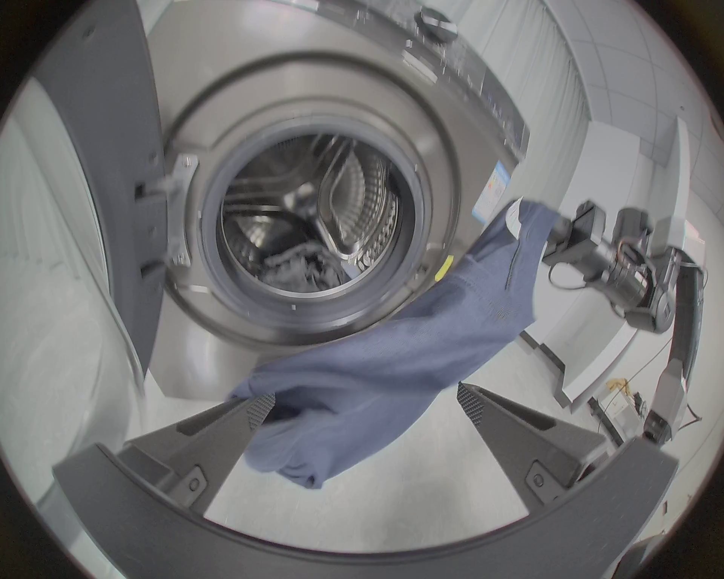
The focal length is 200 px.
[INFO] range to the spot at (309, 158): 405 millimetres.
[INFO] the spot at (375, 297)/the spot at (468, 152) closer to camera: The spot at (468, 152).
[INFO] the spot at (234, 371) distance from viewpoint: 327 millimetres.
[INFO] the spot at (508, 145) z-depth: 242 millimetres.
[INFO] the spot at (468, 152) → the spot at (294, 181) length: 380 millimetres.
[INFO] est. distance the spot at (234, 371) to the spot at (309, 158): 498 millimetres.
